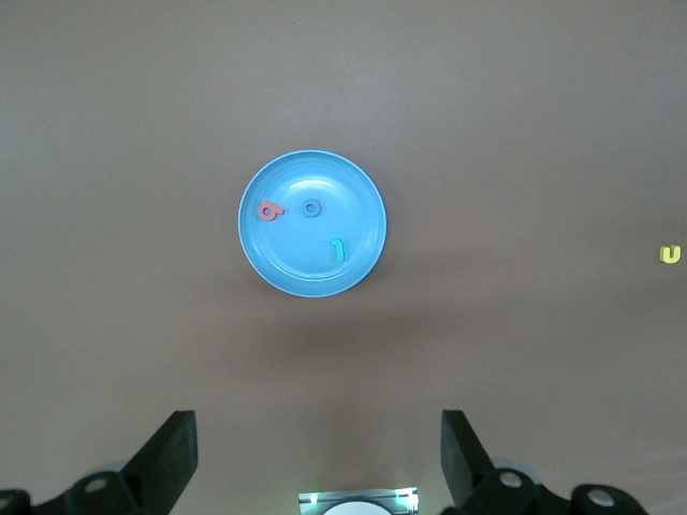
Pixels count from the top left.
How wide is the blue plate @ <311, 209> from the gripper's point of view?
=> 196 mm
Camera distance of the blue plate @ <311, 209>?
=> 568 mm
